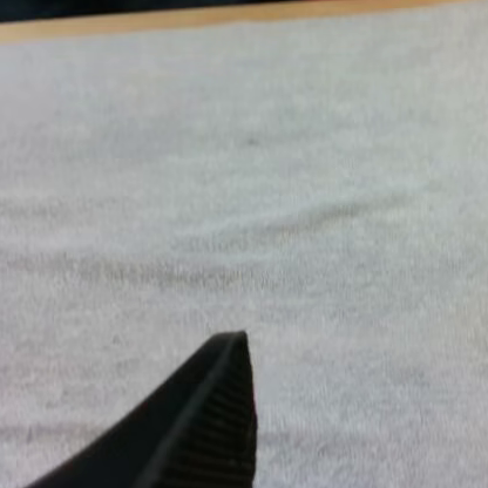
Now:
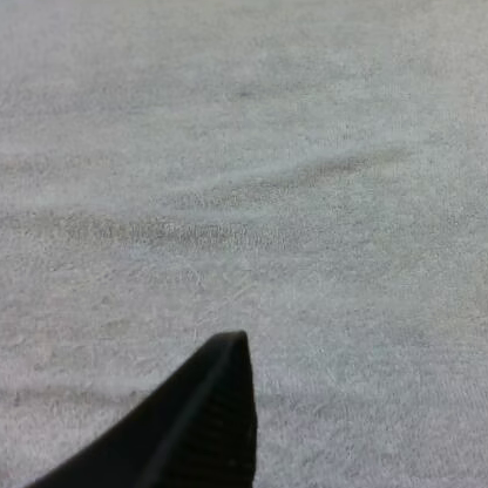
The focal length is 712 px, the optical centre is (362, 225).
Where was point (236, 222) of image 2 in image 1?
[243, 264]
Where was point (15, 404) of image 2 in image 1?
[27, 440]
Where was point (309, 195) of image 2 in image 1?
[313, 239]
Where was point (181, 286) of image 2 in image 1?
[189, 327]
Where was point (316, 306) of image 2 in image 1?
[319, 347]
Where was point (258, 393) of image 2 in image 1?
[263, 431]
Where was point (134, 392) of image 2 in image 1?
hidden
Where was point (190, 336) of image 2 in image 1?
hidden
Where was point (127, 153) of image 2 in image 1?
[138, 197]
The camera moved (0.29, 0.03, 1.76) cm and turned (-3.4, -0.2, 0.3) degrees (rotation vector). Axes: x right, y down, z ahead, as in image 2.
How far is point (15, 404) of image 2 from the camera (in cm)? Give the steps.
Same point in image 1: (27, 440)
Lens distortion: small
With the camera's turn undone = (27, 440) rotated by (3.4, 0.2, -0.3) degrees = (36, 396)
Parallax in x = 36 - 15 = 21 px
Pixels from centre = 36 - 362 = -326 px
Depth = (focal length * move right - pixels from centre * move ahead) / parallax = (712 * 0.29 - (-326) * 1.76) / 21 = (206.48 - (-573.76)) / 21 = 780.24 / 21 = 37.2 cm
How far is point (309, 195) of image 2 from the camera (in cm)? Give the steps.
Same point in image 1: (313, 239)
Lens distortion: small
With the camera's turn undone = (313, 239) rotated by (3.4, 0.2, -0.3) degrees = (315, 197)
Parallax in x = 315 - 309 = 6 px, too small to triangulate
Estimated depth ≈ 46.1 cm
